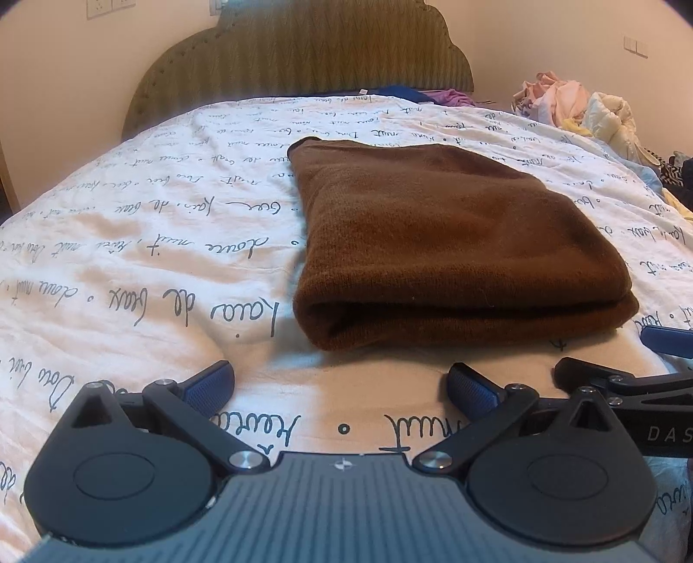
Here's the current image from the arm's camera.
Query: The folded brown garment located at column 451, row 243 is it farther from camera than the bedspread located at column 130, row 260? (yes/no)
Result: No.
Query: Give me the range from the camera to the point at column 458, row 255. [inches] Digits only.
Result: 5.6
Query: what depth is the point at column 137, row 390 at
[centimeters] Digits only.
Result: 12.3
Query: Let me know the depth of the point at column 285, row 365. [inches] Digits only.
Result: 5.7
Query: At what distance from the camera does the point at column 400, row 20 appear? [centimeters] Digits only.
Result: 119.9
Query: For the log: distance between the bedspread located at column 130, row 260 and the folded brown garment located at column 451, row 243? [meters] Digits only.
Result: 0.216
